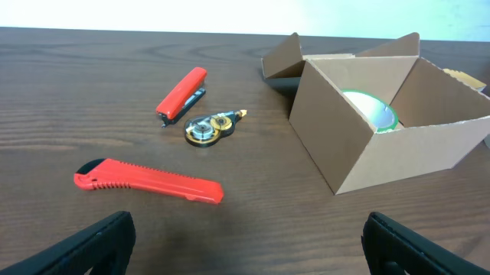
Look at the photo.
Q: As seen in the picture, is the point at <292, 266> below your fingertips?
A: Yes.
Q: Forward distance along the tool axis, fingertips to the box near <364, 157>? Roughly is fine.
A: Estimated 0.14 m.
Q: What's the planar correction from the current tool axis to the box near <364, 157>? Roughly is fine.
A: Shift 0.11 m right and 0.05 m down.
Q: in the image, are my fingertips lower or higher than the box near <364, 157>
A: The fingertips are lower in the image.
